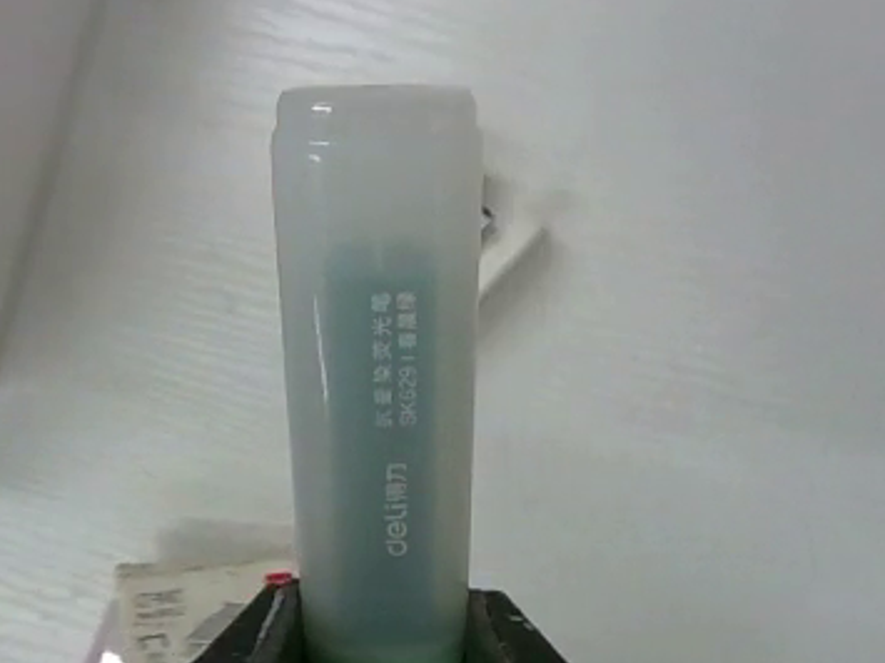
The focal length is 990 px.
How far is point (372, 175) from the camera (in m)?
0.110
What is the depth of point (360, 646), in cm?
13.3
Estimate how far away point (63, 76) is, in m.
0.275
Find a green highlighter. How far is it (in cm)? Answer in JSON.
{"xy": [377, 163], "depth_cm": 10.9}
